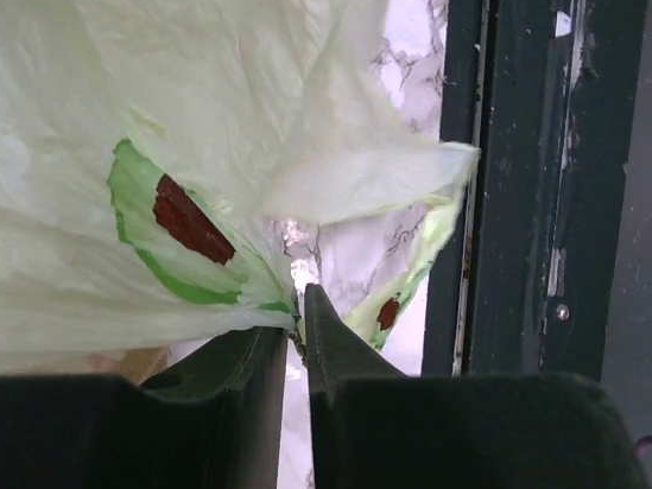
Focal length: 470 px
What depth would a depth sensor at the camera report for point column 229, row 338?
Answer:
9.6 cm
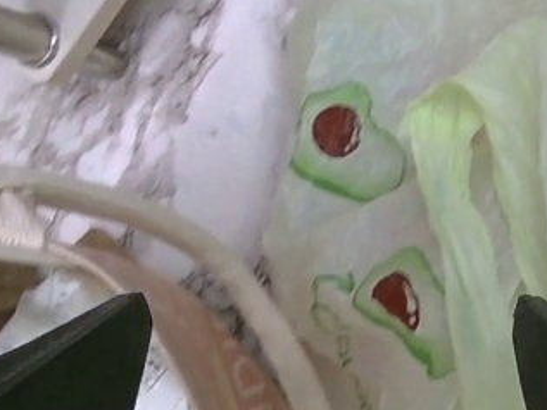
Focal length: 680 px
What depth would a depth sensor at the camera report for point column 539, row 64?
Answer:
19.8 cm
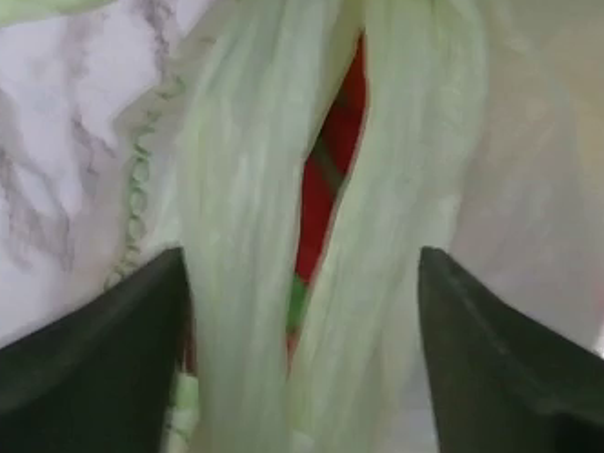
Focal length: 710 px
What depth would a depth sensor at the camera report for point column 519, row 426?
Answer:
6.4 cm
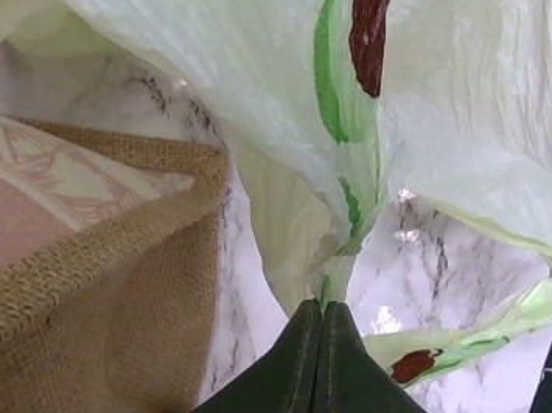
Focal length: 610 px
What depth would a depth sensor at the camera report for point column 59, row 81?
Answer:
25.7 cm
